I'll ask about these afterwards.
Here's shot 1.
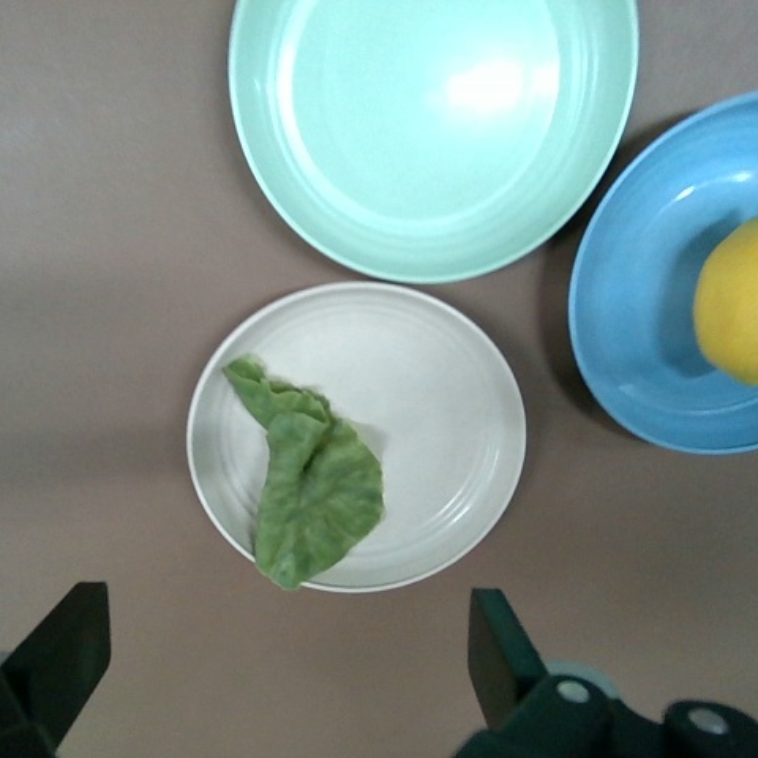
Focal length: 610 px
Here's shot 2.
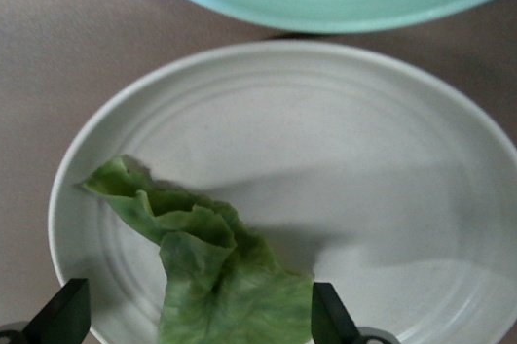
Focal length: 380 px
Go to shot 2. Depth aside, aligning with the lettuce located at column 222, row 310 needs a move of 0.4 inches to the right and 0.5 inches down.
